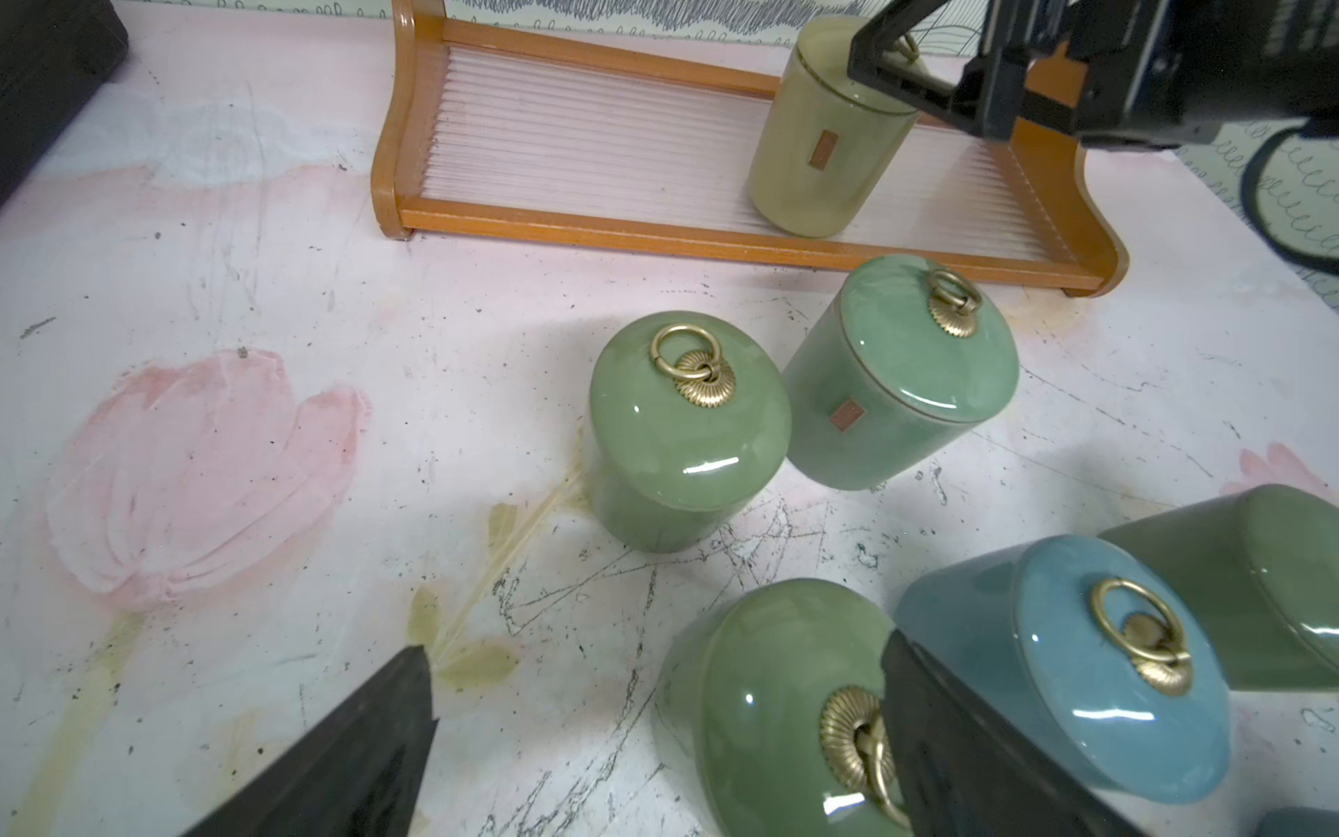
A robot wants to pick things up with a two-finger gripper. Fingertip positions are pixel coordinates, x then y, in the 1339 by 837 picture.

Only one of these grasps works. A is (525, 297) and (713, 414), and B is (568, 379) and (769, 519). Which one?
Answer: B

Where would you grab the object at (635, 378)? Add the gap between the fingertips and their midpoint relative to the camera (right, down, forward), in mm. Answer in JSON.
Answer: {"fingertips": [[581, 365], [787, 482]], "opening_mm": 90, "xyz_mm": [9, 6, 182]}

